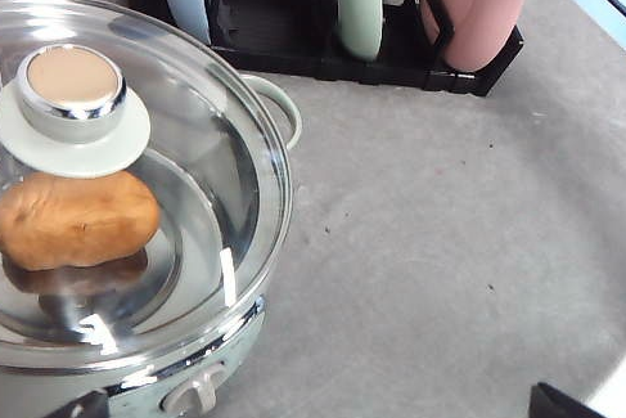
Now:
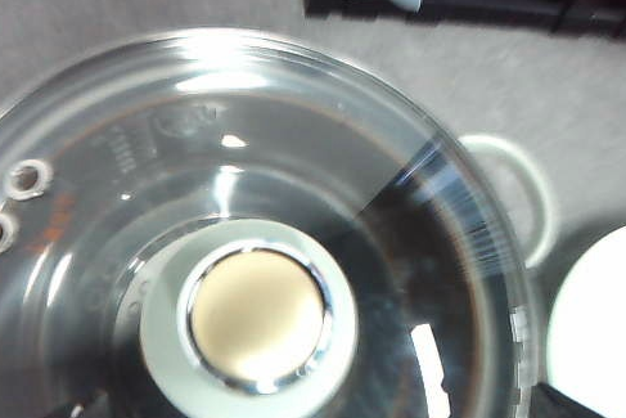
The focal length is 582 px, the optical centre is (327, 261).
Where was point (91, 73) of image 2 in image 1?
out of view
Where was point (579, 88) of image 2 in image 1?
[341, 110]
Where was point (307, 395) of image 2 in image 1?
[117, 154]
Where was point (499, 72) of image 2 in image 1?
hidden
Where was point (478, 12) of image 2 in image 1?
[259, 59]
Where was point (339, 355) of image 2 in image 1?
[139, 134]
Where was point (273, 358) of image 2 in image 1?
[84, 98]
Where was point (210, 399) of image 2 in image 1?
[43, 151]
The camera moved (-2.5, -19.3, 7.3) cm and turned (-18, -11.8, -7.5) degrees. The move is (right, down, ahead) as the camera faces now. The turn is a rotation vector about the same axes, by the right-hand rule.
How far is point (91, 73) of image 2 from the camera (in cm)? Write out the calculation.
Match in image 1: out of view, so can't triangulate
Depth ≈ 22.3 cm
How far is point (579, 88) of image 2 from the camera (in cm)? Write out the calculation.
Match in image 1: (341, 110)
Lens distortion: small
Without the rotation = (341, 110) rotated by (18, 11.8, 7.5) degrees = (513, -107)
Parallax in y = -107 - 88 = -195 px
Pixels from centre = -107 - 261 = -368 px
Depth = (focal length * move down - pixels from centre * move ahead) / parallax = (582 * (-19.3) - (-368) * 7.3) / (-195) = (-11232.6 - (-2686.4)) / (-195) = -8546.2 / (-195) = 43.8 cm
